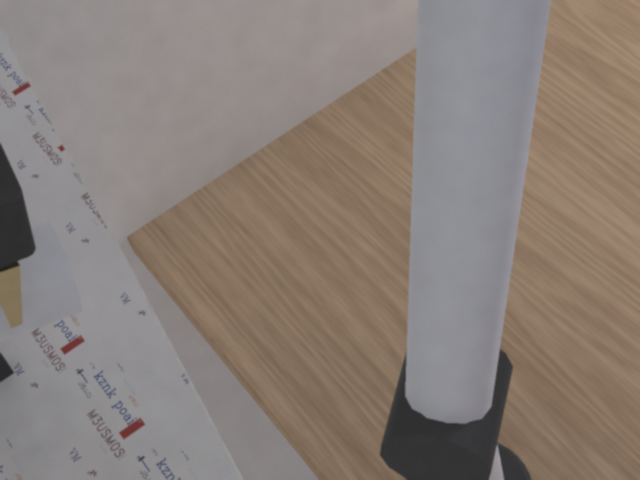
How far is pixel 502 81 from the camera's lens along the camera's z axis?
1.884 ft

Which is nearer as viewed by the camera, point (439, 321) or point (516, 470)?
point (439, 321)

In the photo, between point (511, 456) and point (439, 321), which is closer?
point (439, 321)

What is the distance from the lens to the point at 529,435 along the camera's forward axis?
1.045 metres

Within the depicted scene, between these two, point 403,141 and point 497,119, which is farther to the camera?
point 403,141

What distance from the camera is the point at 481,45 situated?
0.554 metres

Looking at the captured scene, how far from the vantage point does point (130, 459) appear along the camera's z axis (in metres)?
1.969

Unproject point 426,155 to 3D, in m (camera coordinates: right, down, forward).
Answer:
(0.053, -0.042, 0.635)

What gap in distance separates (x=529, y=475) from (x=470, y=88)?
492mm

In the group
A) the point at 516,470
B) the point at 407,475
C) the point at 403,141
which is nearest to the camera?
the point at 407,475

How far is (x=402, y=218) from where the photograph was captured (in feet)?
3.980

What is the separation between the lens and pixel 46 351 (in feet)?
7.000

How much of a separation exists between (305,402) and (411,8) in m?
0.447

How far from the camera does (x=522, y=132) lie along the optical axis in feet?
2.021

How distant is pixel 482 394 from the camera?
82.3cm

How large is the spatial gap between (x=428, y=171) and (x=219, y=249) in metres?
0.613

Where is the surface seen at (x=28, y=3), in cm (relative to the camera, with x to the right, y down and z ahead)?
(-24.0, -19.5, 104.3)

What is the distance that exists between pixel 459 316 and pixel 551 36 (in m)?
0.662

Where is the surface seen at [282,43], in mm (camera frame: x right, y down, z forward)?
(-37, -192, 1237)

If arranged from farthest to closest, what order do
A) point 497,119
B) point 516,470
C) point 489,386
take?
point 516,470 → point 489,386 → point 497,119

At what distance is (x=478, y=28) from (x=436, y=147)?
0.295 ft

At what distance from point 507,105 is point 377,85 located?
0.747 m

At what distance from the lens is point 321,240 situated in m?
1.217
